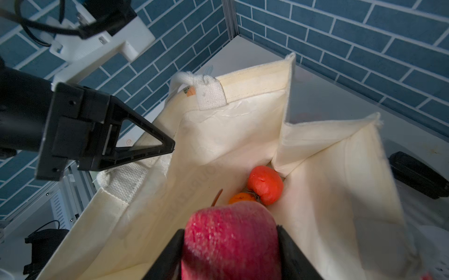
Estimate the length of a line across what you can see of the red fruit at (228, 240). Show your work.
Physical span ≈ 4.7 cm
Edges: (184, 240), (277, 240)
Span in pixels = 277 − 184 = 93 px
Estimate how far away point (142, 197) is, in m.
0.178
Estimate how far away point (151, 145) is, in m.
0.183
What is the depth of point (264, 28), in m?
0.551
